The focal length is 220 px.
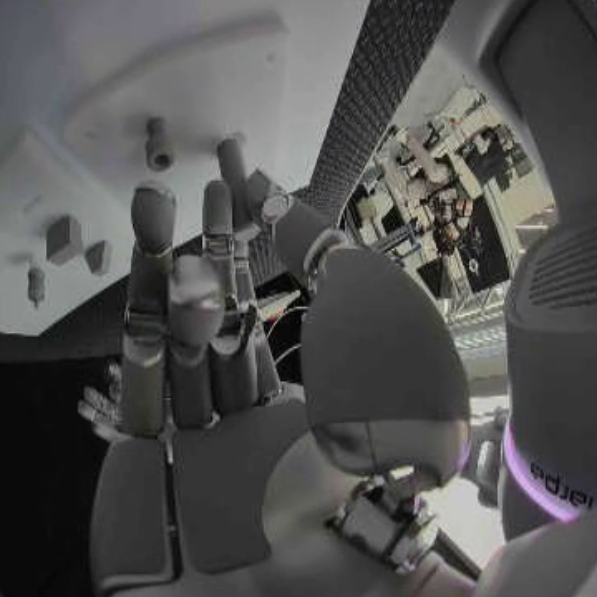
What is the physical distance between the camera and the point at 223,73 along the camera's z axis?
79 mm

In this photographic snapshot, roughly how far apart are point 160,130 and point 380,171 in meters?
1.302

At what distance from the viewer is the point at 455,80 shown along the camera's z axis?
1.476 m

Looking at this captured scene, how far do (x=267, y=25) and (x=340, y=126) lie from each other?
121 millimetres

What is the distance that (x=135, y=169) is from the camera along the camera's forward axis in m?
0.097

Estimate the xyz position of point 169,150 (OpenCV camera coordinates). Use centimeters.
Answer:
(-5.7, -5.2, 7.8)

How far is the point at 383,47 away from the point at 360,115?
64 millimetres

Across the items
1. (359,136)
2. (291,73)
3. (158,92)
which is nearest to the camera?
(158,92)

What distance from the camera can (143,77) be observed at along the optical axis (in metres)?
0.059

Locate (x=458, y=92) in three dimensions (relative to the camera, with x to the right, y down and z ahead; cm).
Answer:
(184.5, -178.4, 167.9)

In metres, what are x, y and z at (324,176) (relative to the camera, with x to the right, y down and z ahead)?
(0.032, -0.116, 0.249)

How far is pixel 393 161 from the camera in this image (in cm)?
208.5

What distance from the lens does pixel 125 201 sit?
11.2 centimetres

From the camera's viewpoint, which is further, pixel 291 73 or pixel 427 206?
pixel 427 206

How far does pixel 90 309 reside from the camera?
0.204 m

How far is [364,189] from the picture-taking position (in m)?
1.186

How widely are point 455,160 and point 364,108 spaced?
9.075 feet

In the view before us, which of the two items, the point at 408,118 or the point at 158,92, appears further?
the point at 408,118

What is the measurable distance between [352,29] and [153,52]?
0.343 feet

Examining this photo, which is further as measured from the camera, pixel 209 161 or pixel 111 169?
pixel 209 161

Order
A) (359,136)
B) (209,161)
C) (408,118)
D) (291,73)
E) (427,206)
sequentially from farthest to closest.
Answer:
(427,206)
(408,118)
(359,136)
(209,161)
(291,73)

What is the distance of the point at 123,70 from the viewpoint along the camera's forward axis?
0.052m
